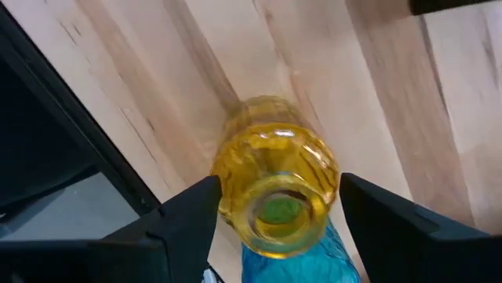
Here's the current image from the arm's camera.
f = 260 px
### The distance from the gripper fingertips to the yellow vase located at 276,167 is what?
0.017 m

